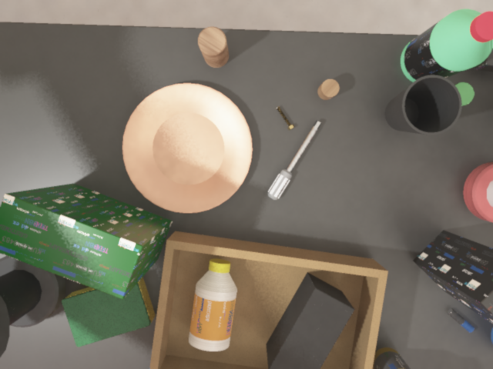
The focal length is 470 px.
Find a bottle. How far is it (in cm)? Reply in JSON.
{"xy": [450, 45], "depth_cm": 54.8}
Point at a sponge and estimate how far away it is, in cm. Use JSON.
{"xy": [107, 313], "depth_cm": 67.4}
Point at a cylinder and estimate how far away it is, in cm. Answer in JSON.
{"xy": [213, 46], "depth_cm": 60.4}
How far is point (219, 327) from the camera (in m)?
0.654
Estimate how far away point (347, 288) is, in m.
0.708
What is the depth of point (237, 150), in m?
0.687
